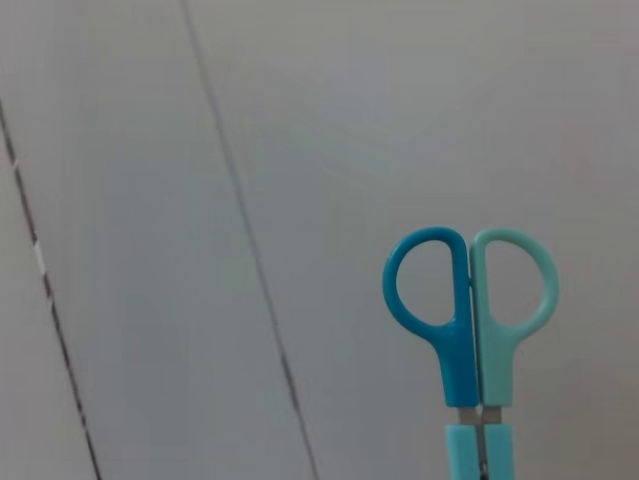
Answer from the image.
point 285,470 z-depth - 52.9 cm.
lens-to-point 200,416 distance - 58.7 cm.
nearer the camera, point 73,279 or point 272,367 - Point 272,367.
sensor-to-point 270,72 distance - 46.5 cm.
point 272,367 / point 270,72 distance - 23.1 cm.
